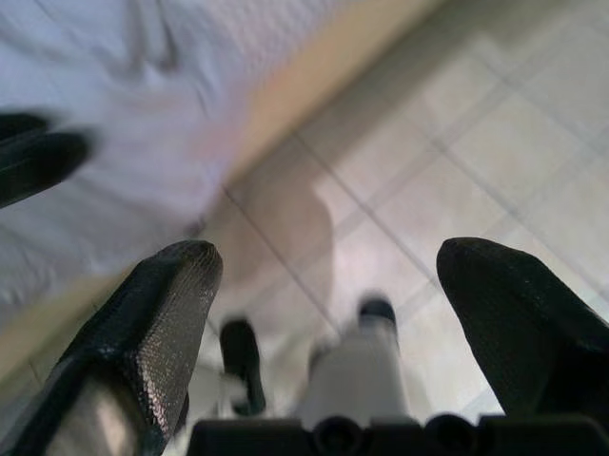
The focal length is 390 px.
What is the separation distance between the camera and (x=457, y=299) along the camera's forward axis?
0.097 metres

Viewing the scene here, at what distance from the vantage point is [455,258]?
9.8 cm

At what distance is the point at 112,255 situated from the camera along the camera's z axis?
1.375 feet

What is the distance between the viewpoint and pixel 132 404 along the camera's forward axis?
0.063 meters

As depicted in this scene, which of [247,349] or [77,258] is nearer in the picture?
[77,258]

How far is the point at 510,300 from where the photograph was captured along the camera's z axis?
7.3 cm

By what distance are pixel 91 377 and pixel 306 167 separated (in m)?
0.690

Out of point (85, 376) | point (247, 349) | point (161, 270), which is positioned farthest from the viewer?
point (247, 349)

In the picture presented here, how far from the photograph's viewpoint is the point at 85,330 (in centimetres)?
6.4

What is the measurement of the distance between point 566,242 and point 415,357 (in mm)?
313

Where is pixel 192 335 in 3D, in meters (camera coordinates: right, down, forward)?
(-0.024, 0.024, 0.084)

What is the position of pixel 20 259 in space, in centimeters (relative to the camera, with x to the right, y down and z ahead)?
(-30.5, 3.8, 41.2)

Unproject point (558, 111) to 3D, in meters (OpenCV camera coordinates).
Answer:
(0.449, -0.201, 0.682)

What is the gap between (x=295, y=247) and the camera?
70.7 centimetres

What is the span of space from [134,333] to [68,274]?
0.458 m

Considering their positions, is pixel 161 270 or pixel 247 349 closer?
pixel 161 270

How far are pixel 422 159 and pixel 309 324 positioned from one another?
0.360 meters

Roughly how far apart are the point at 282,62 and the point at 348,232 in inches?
12.46

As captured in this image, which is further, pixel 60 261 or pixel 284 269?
pixel 284 269

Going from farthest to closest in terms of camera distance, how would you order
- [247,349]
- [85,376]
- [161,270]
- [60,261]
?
[247,349] → [60,261] → [161,270] → [85,376]

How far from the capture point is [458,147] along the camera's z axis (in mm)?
696

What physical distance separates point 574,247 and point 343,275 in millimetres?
382

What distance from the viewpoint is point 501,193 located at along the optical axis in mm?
667
